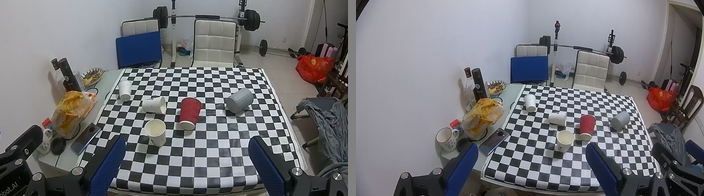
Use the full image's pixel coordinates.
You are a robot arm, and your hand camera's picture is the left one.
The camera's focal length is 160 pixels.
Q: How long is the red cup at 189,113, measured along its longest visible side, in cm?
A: 13.1 centimetres
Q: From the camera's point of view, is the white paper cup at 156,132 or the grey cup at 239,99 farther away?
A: the grey cup
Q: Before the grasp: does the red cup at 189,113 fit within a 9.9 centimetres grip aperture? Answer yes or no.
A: yes
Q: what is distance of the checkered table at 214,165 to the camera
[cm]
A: 51.6 centimetres
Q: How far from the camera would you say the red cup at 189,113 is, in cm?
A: 62.0 centimetres
